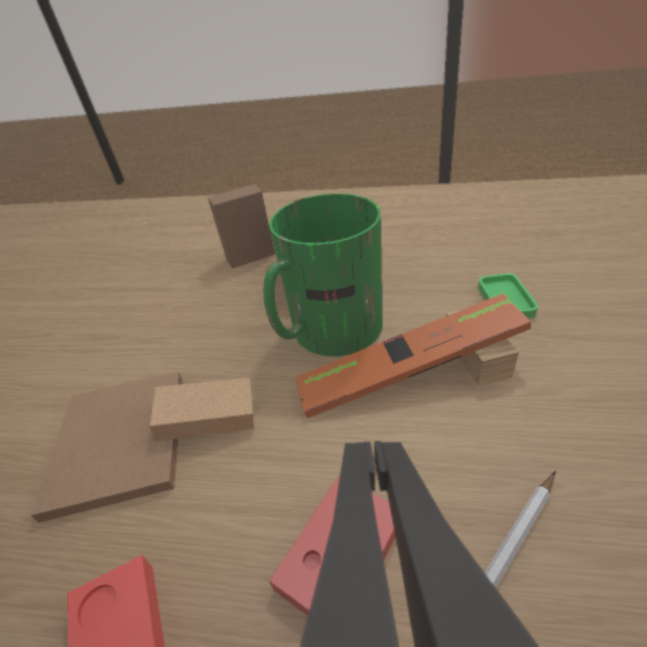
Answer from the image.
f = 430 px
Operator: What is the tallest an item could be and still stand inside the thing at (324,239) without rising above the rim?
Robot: about 121 mm
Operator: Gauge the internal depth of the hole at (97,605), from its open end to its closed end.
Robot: about 4 mm
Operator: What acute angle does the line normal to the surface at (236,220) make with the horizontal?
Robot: about 0 deg
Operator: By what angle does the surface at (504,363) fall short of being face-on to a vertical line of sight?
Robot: about 89 deg
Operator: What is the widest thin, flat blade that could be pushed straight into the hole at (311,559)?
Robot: about 11 mm
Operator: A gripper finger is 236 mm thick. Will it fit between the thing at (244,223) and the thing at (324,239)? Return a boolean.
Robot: false
